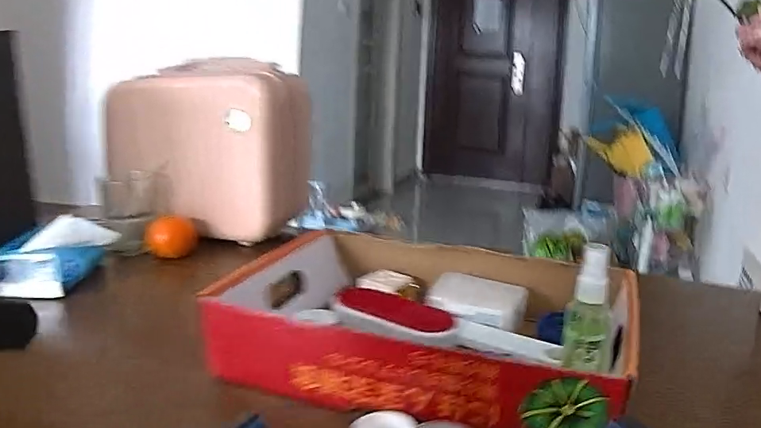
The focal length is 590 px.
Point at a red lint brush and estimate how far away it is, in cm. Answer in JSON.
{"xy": [393, 311], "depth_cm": 53.0}
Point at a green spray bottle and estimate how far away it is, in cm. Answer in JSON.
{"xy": [588, 314], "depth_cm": 41.6}
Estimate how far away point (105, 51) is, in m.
3.006
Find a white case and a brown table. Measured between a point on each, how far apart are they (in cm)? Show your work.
White case: at (477, 299), depth: about 54.4 cm
Brown table: at (40, 425), depth: about 36.1 cm
Offset across the image: about 34.7 cm
Depth offset = 54.4 - 36.1 = 18.3 cm
Total distance = sqrt(offset across the image^2 + depth offset^2) = sqrt(34.7^2 + 18.3^2) = 39.2 cm
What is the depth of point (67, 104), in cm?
319.8
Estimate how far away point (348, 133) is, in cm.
363.2
